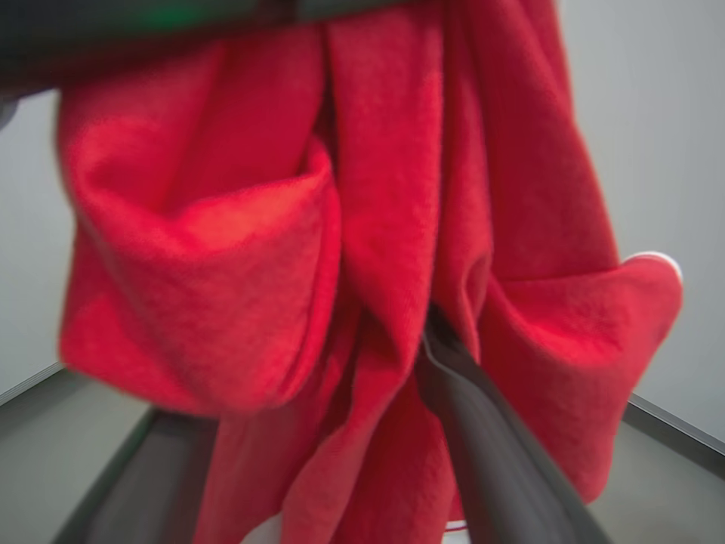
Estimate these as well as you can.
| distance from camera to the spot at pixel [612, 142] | 440 mm |
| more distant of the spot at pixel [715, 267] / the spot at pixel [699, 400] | the spot at pixel [699, 400] |
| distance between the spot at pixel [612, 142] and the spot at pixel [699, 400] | 362 mm |
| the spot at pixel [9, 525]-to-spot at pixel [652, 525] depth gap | 132 mm |
